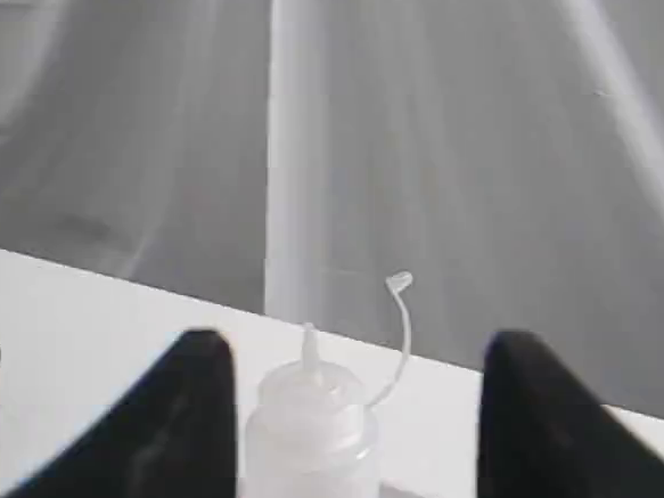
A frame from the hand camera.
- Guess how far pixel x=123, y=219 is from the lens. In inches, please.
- roughly 62.0 in
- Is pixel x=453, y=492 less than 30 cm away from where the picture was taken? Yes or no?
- no
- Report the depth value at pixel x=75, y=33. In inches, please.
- roughly 58.0 in
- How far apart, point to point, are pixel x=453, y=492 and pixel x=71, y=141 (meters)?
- roughly 1.024 m
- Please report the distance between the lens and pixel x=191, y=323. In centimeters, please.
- roughly 90.6 cm
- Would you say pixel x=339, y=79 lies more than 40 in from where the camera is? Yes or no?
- yes
